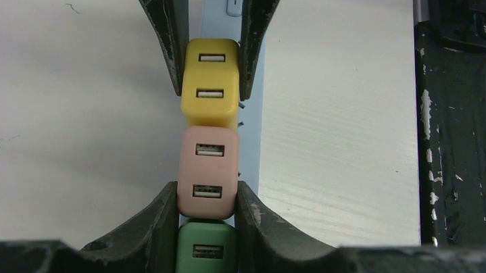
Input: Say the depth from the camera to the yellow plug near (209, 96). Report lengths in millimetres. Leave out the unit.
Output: 130
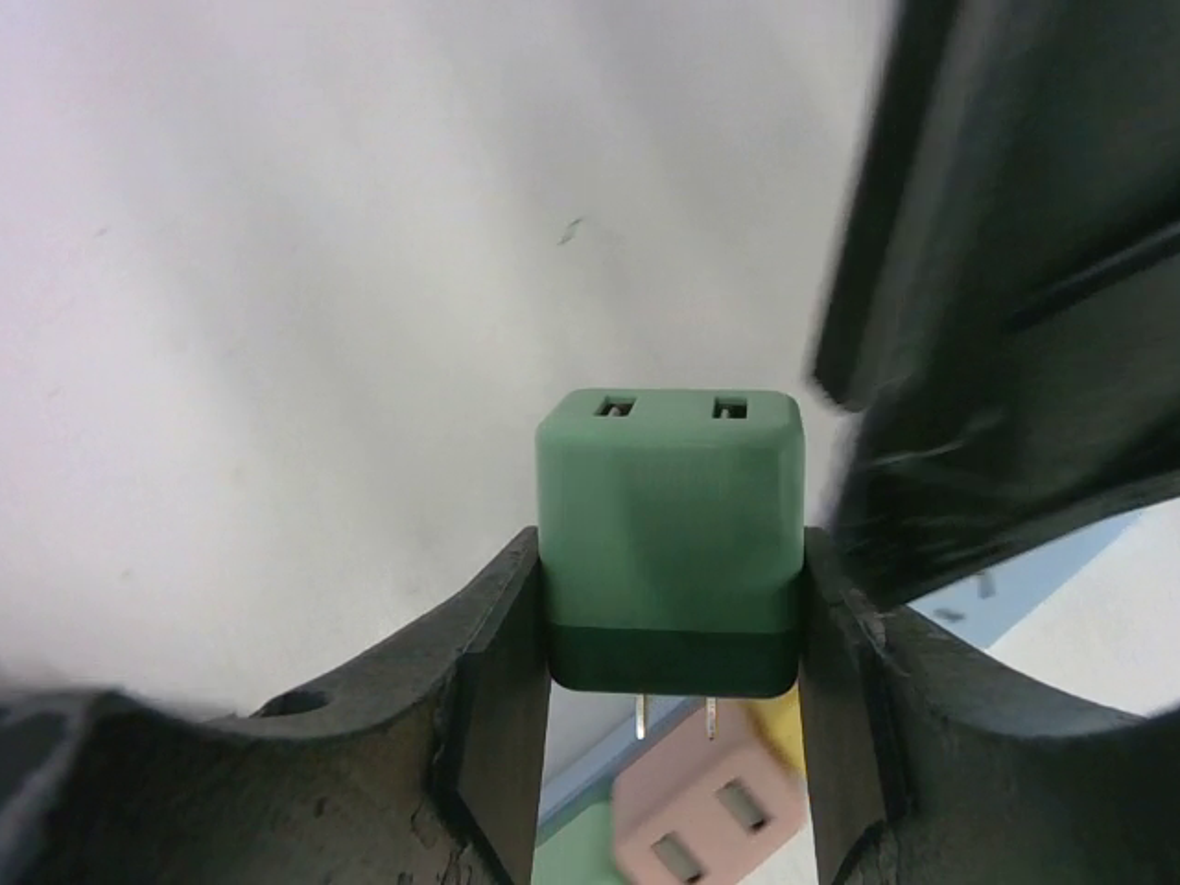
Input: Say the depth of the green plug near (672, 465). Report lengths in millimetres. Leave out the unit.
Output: 113
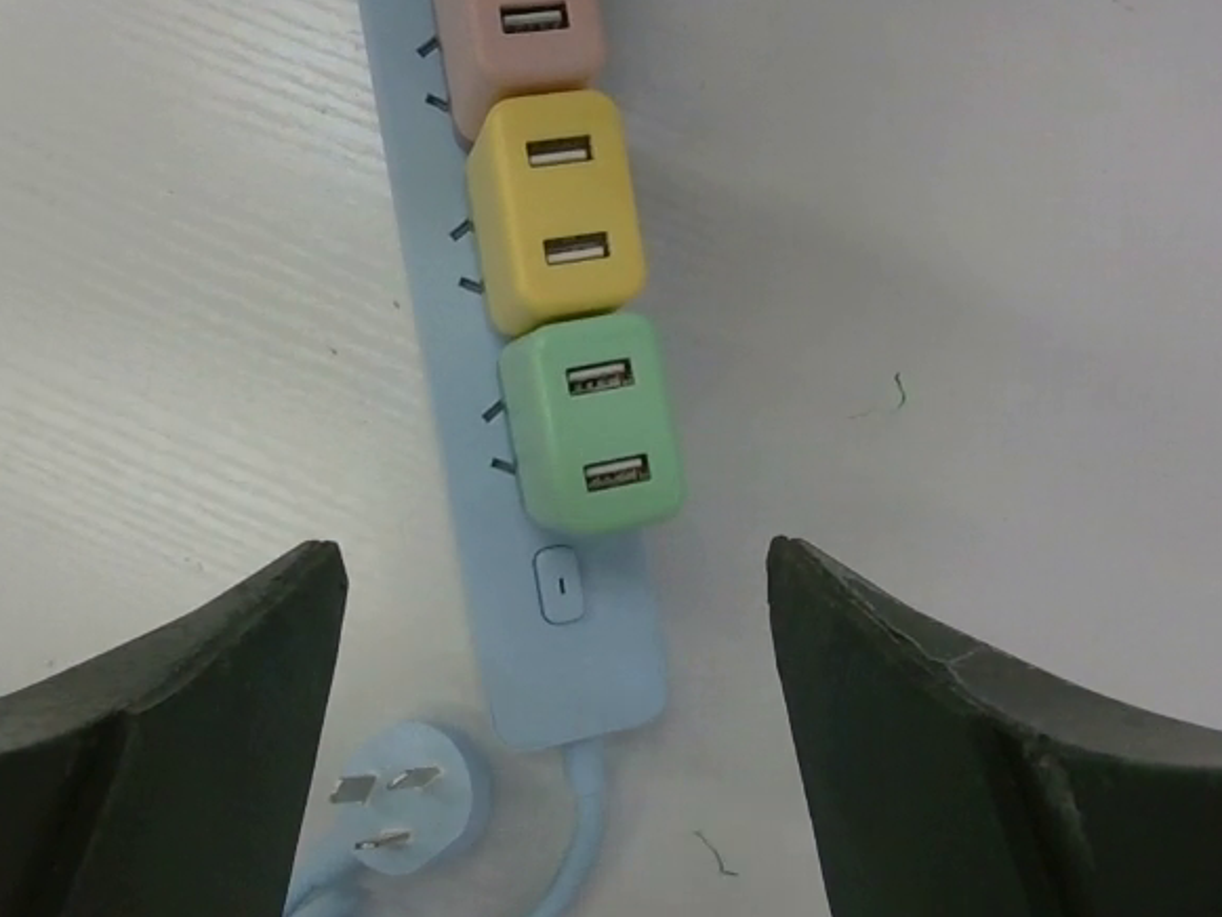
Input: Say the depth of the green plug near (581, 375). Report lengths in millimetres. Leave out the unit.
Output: 171
